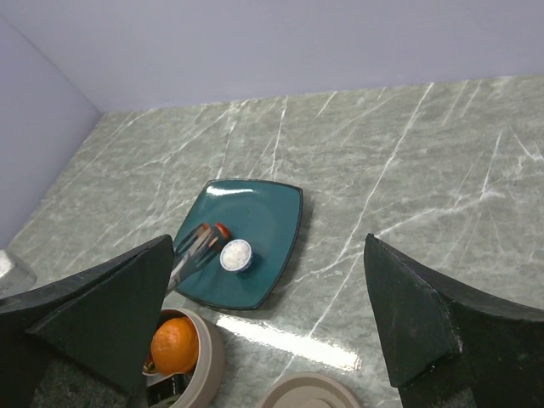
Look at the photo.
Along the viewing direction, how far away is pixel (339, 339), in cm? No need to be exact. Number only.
35
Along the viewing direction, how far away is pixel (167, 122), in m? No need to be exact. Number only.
0.72
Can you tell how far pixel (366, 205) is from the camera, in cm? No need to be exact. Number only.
42
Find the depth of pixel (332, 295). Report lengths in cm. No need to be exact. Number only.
38
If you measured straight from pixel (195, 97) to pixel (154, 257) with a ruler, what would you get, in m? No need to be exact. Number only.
0.64
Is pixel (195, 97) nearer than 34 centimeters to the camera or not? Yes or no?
no
